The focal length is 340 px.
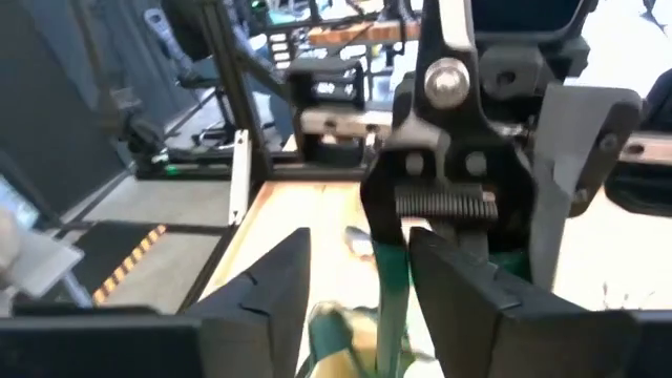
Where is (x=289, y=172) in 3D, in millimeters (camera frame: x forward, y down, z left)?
(608, -23, 80)

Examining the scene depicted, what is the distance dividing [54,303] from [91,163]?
5.560 feet

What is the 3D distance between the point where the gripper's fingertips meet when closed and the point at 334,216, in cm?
41.3

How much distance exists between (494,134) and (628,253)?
1.427 ft

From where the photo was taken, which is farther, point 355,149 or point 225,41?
point 225,41

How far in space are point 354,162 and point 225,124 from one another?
2381 mm

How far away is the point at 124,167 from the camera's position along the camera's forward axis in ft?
7.567

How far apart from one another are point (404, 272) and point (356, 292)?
31.9 centimetres

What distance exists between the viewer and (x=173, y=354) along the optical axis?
1.36 inches

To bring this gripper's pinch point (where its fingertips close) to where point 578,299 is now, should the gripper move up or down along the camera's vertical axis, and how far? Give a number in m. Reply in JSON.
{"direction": "down", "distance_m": 0.104}

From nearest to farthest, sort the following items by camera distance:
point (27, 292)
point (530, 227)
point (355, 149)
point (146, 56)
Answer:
point (530, 227) < point (355, 149) < point (27, 292) < point (146, 56)

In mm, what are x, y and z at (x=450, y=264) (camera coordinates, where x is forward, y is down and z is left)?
(78, 18, -27)

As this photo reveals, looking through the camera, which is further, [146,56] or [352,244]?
[146,56]

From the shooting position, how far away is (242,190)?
0.552 meters

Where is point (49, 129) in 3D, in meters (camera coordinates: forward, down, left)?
(1.834, -0.303, 1.544)

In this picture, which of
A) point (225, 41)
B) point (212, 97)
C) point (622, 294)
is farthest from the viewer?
point (212, 97)

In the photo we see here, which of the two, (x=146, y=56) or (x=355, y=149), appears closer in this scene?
(x=355, y=149)

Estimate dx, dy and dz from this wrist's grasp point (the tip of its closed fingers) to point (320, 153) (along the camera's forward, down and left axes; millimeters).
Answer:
(67, -35, 17)

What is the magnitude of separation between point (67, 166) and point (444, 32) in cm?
243.1

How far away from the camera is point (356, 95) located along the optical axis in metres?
0.155

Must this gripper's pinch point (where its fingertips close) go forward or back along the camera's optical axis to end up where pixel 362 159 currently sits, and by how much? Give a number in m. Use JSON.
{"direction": "forward", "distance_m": 0.080}

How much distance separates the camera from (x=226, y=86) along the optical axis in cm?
51.4

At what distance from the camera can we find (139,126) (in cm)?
58.5

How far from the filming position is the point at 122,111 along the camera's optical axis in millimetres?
575

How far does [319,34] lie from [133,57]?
1550 millimetres

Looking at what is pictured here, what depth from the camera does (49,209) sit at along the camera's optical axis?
186.6 cm

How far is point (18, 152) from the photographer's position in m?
1.707
